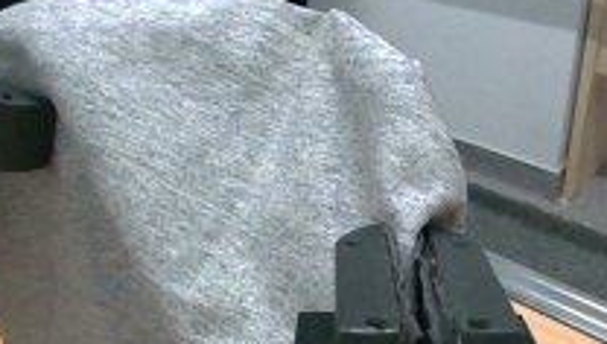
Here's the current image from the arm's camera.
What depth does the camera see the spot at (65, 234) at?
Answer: About 18.4 centimetres.
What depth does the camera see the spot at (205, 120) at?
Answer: About 16.2 centimetres.
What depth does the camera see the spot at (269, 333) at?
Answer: About 13.2 centimetres.
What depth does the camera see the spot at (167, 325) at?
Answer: About 15.4 centimetres.
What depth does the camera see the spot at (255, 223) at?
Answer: About 14.7 centimetres.
